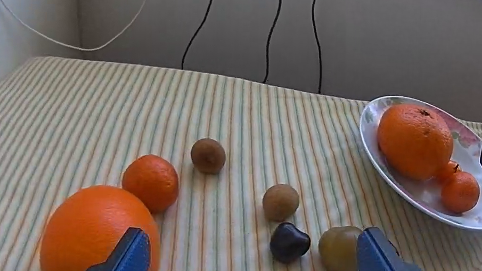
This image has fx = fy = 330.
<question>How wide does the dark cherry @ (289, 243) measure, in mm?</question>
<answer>25 mm</answer>
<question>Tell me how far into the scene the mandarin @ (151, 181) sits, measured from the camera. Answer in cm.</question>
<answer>19.7 cm</answer>
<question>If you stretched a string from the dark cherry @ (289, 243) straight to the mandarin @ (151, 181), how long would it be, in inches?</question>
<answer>3.7 in</answer>
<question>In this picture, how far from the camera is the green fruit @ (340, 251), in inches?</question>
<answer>7.6 in</answer>
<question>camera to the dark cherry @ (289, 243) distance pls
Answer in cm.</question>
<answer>19.7 cm</answer>
